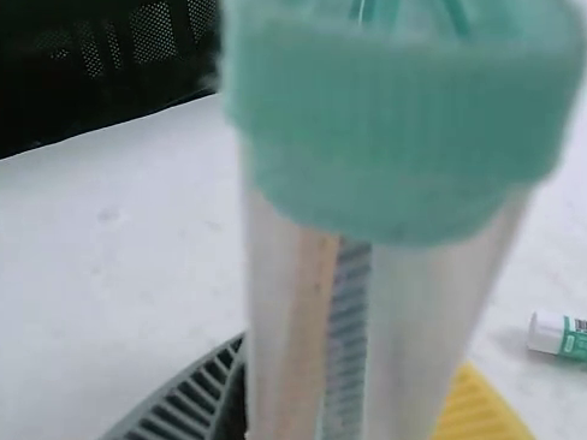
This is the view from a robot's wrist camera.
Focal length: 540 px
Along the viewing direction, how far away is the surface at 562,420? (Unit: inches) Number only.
9.8
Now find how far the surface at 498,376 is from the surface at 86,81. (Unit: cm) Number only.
53.6
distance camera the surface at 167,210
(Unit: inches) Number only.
15.6
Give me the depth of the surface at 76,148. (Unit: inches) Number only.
18.6
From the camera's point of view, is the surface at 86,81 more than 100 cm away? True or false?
False.
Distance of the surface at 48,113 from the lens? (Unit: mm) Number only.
626
